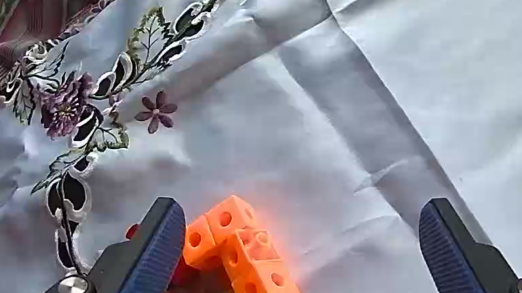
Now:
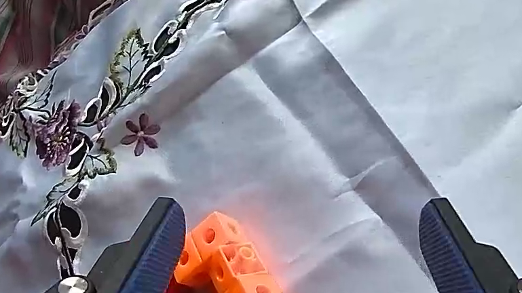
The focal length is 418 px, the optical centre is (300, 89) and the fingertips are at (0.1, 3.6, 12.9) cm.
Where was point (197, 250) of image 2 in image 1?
[210, 233]
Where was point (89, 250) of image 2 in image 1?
[91, 226]
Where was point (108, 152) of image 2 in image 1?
[121, 126]
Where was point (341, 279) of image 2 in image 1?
[355, 274]
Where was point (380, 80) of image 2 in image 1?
[409, 83]
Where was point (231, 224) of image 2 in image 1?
[247, 210]
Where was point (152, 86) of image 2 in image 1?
[172, 65]
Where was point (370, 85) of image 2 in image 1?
[398, 86]
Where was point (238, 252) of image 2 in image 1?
[254, 238]
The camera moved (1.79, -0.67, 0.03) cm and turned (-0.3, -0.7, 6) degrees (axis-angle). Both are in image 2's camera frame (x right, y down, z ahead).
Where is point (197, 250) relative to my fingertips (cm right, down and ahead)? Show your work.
Match in image 1: (210, 233)
Lens distortion: too large to triangulate
Depth by eye ≈ 19.6 cm
Right of the camera ≈ -5.3 cm
Down from the camera ≈ 8.1 cm
From the fingertips = (right, down, depth) - fingertips = (-5.3, 8.1, 19.6) - (0.1, 3.6, 12.9) = (-5.4, 4.5, 6.7) cm
Would the fingertips close on that exact spot? no
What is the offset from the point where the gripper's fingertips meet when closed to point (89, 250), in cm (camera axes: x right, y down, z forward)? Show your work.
Match in image 1: (91, 226)
Lens distortion: too large to triangulate
Depth by eye ≈ 23.5 cm
Right of the camera ≈ -13.9 cm
Down from the camera ≈ 10.6 cm
From the fingertips = (right, down, depth) - fingertips = (-13.9, 10.6, 23.5) - (0.1, 3.6, 12.9) = (-14.0, 7.0, 10.6) cm
Would the fingertips close on that exact spot? no
